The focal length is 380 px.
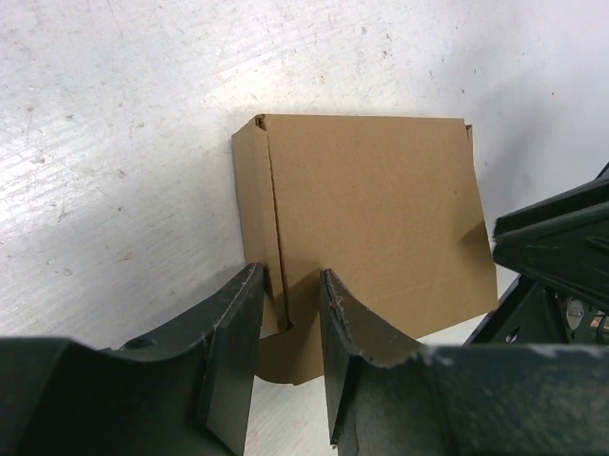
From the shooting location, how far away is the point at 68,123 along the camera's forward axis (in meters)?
0.13

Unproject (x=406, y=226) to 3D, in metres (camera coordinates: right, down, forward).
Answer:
(0.048, -0.003, 0.172)

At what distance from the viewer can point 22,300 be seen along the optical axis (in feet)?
0.40

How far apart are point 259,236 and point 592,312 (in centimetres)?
34.4

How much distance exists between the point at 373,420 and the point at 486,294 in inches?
6.69

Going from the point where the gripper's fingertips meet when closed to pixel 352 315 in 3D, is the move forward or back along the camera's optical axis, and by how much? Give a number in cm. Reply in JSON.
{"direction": "back", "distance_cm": 5.6}

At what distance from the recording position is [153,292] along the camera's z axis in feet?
0.47

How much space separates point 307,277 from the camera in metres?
0.15

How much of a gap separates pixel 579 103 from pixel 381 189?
29.7cm

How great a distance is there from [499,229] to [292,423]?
14.4 centimetres

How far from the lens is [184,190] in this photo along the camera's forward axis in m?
0.15

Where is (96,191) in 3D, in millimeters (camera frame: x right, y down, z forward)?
(-74, -15, 134)

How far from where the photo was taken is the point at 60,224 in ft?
0.42

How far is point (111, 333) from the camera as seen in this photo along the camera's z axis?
0.450 ft

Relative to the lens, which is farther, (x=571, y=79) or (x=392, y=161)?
(x=571, y=79)

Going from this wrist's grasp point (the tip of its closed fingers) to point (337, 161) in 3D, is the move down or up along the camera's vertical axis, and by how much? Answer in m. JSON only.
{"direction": "up", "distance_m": 0.046}

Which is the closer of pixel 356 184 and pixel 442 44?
pixel 356 184

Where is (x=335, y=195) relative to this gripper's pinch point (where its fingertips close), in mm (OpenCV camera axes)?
(18, -32, 4)

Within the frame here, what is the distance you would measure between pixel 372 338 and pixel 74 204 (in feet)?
0.37

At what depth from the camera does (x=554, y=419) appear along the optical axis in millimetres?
30

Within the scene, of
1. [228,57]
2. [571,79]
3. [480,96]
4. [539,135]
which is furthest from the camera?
[571,79]

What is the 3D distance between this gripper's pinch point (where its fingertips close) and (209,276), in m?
0.04

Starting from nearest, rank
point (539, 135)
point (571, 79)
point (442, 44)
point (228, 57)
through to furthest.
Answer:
point (228, 57) < point (442, 44) < point (539, 135) < point (571, 79)

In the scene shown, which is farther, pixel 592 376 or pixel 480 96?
pixel 480 96

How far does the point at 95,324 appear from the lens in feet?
0.44

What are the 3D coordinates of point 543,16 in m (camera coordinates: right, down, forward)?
(0.197, -0.176, 0.302)

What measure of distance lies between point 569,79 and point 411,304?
29.6cm
